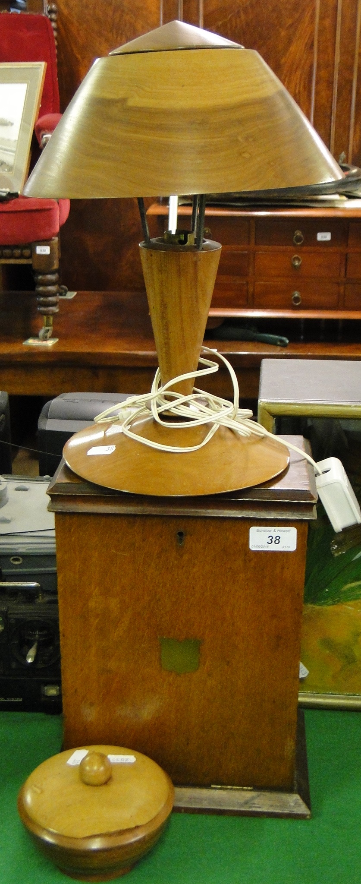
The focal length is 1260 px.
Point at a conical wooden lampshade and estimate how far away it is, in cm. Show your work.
Pixel: (180, 125)
Edge pixels: (55, 131), (307, 120)
Size in pixels = sqrt((307 - 55)^2 + (131 - 120)^2) = 252 px
Physical size ≈ 24.0 cm
Depth = focal length * physical size / size in pixels = 1260 * 24.0 / 252 = 120.0 cm
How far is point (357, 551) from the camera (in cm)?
164.8
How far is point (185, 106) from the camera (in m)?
1.19
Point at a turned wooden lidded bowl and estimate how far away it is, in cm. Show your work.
Pixel: (95, 809)
Edge pixels: (23, 820), (173, 797)
Size in pixels = sqrt((173 - 23)^2 + (820 - 797)^2) = 152 px
Physical size ≈ 16.0 cm
Depth = focal length * physical size / size in pixels = 1260 * 16.0 / 152 = 132.6 cm
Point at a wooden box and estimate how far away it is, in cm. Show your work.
Pixel: (184, 625)
Edge pixels: (153, 498), (221, 784)
Size in pixels = sqrt((221 - 153)^2 + (784 - 498)^2) = 294 px
Physical size ≈ 32.3 cm
Depth = focal length * physical size / size in pixels = 1260 * 32.3 / 294 = 138.4 cm
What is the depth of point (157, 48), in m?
1.22
